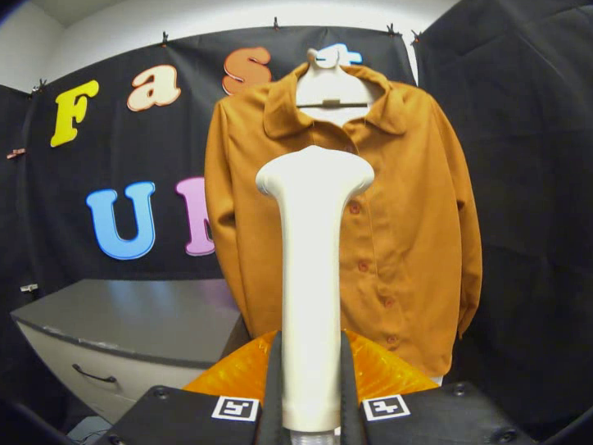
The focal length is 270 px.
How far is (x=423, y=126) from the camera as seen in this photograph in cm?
41.1

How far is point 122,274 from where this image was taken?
915 mm

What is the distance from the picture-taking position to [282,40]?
92.9 centimetres

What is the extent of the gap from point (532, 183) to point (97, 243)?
61.60 inches

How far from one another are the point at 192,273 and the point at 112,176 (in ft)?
1.81

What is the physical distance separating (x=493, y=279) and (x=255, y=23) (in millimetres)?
1568

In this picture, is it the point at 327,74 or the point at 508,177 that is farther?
the point at 508,177

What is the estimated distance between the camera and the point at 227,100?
1.457 feet

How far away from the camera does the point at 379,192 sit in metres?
0.41

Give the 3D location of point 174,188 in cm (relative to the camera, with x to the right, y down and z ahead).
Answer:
(-45.7, -14.5, 92.7)

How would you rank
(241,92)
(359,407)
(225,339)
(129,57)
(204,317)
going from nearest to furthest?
1. (359,407)
2. (225,339)
3. (204,317)
4. (241,92)
5. (129,57)

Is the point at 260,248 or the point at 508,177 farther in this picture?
the point at 508,177

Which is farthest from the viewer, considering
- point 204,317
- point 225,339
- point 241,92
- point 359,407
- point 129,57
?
point 129,57

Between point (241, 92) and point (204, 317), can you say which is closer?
point (204, 317)

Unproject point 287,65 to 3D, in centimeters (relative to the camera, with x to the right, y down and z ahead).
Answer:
(-5.1, -75.7, 94.8)

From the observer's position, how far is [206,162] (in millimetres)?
431

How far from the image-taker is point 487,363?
2.126 feet

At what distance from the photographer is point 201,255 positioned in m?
0.96

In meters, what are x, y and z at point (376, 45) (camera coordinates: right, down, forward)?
(0.369, -0.980, 0.981)

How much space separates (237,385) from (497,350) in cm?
99.1

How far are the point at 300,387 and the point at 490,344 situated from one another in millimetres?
970

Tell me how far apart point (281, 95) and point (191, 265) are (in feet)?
2.61

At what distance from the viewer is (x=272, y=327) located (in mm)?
406
